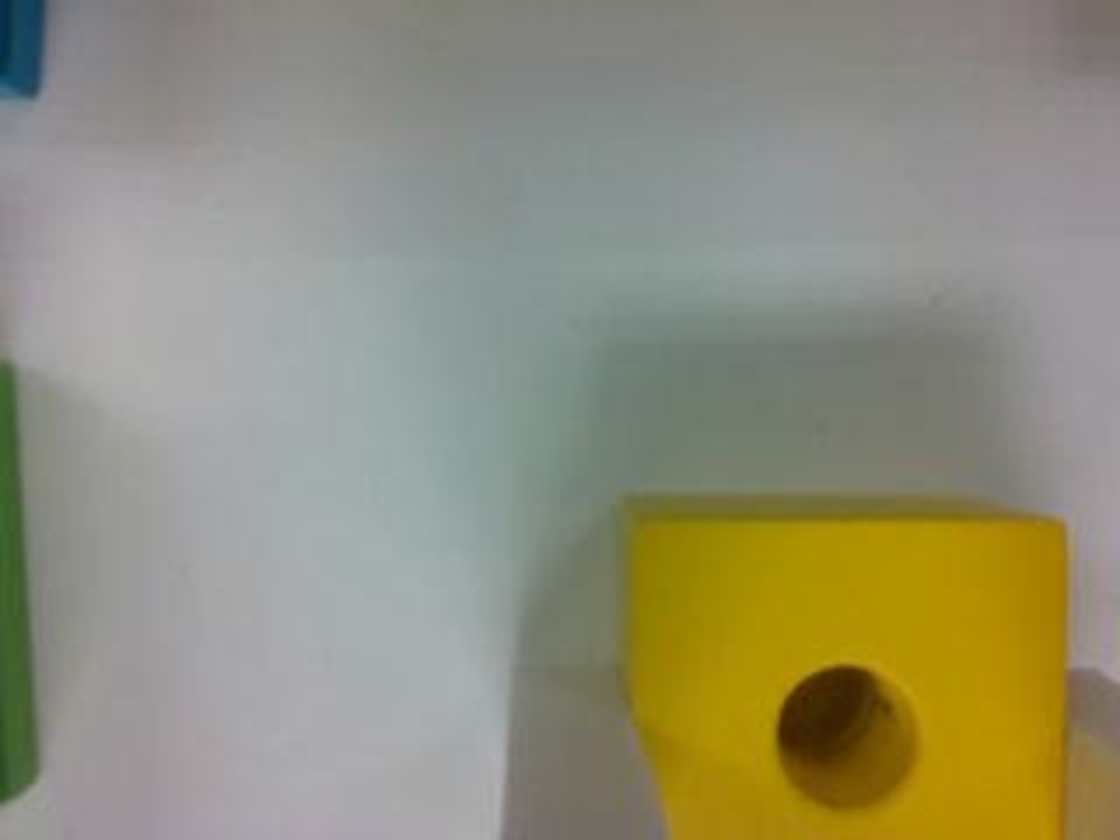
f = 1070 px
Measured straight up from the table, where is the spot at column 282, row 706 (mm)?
Approx. 0 mm.
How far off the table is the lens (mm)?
Approx. 152 mm.
